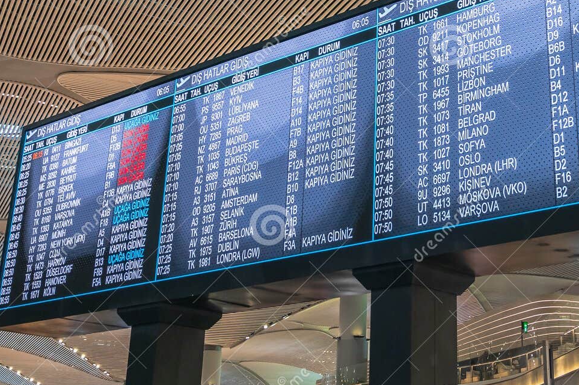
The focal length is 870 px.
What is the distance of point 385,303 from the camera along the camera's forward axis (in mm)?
5607

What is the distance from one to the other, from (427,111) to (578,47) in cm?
110

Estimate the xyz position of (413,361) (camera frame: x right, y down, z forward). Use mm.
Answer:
(757, 1025, 5328)

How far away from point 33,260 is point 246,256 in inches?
100

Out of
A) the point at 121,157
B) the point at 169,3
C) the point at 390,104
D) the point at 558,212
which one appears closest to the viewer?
the point at 558,212

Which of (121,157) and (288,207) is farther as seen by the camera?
(121,157)

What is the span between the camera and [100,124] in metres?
8.15

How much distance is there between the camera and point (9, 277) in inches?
325

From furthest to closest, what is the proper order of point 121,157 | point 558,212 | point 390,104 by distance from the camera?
point 121,157, point 390,104, point 558,212

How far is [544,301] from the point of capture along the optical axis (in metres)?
22.4

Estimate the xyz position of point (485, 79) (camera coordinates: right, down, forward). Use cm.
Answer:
(127, -73, 556)

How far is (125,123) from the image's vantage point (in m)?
7.91

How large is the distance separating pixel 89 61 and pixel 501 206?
1025 cm

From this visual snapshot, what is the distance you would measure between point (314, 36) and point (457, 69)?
1.41 metres

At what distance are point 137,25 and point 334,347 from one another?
26.0 metres

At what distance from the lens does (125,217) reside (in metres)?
7.49

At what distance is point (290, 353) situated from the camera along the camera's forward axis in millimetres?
38194

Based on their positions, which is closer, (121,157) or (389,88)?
(389,88)

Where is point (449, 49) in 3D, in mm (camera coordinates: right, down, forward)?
(1079, -969, 5816)

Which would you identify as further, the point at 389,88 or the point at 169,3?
the point at 169,3

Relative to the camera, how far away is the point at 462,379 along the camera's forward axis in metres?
22.2

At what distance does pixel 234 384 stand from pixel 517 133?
42148mm

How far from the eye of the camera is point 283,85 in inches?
267
